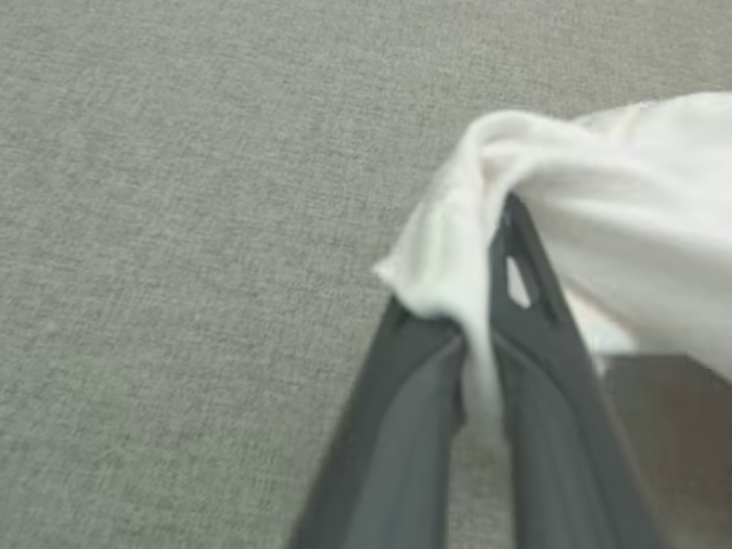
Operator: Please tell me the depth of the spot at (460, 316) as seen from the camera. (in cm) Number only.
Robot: 7.5
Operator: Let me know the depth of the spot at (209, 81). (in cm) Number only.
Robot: 22.8
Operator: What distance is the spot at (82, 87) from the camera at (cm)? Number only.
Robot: 22.3
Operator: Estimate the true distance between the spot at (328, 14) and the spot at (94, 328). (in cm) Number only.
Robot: 13.8
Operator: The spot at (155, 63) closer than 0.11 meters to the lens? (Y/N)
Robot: N
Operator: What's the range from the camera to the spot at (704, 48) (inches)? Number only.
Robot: 10.4
